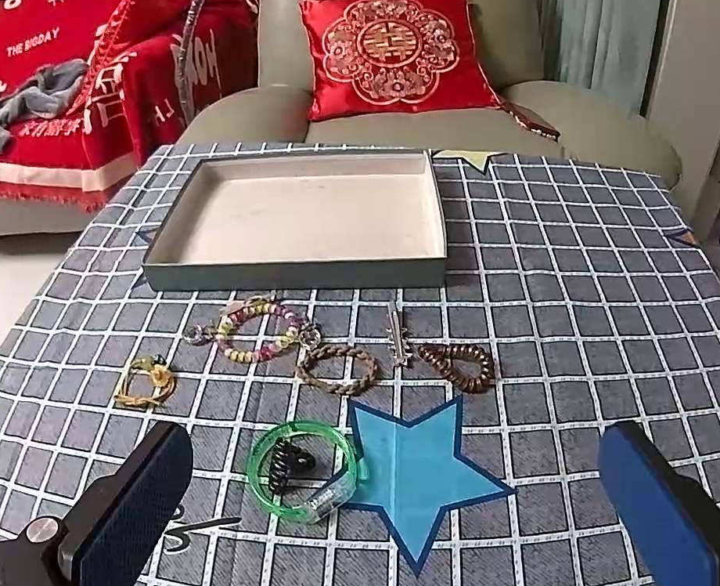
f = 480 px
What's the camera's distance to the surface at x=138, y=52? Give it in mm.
Somewhere near 960 millimeters.
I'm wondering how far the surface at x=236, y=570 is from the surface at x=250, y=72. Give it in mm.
About 1608 millimeters, straight-line.
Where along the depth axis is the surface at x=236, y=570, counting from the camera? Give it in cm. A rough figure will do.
Looks like 26 centimeters.
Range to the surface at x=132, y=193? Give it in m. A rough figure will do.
Close to 0.59 meters.
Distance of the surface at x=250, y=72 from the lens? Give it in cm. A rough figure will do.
153 centimeters or so.
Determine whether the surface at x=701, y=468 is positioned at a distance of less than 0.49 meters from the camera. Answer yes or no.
Yes
